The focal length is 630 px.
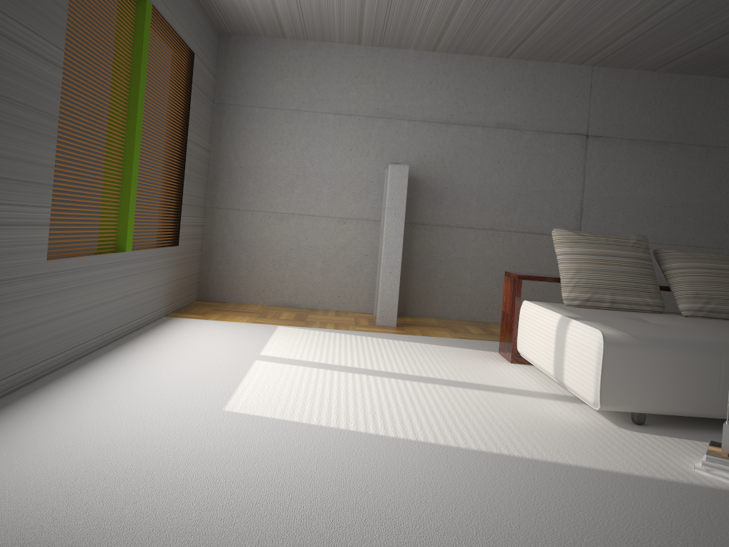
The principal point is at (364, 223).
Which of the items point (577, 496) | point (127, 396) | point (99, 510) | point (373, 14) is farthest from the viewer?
point (373, 14)

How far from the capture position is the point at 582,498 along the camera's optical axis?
96.9 inches

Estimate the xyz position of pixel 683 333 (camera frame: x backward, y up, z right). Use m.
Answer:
(-3.71, -0.65, 1.88)

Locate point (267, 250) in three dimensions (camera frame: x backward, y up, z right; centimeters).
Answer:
(-739, -32, -114)

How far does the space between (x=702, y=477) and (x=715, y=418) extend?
123 cm

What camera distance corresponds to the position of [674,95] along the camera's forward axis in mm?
7563

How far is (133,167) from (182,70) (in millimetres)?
1771

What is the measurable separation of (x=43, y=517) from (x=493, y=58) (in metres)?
6.73

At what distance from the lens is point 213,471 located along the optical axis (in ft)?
7.99

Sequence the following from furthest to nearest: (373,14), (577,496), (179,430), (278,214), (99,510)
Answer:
(278,214) → (373,14) → (179,430) → (577,496) → (99,510)

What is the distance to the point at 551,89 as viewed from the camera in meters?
7.51

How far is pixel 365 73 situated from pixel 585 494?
5761mm

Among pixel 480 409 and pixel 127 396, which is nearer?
pixel 127 396

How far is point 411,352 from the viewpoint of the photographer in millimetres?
5194

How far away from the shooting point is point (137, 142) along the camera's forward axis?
189 inches

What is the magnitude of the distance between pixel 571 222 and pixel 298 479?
585 centimetres

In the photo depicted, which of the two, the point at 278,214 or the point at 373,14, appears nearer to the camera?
the point at 373,14

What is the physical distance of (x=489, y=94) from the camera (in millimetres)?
7487

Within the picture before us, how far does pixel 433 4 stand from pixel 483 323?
3569mm

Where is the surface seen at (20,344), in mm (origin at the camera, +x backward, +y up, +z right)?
(-3269, -630, -1788)

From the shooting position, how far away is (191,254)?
6.84m

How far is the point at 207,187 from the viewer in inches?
290

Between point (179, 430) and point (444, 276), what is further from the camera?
point (444, 276)
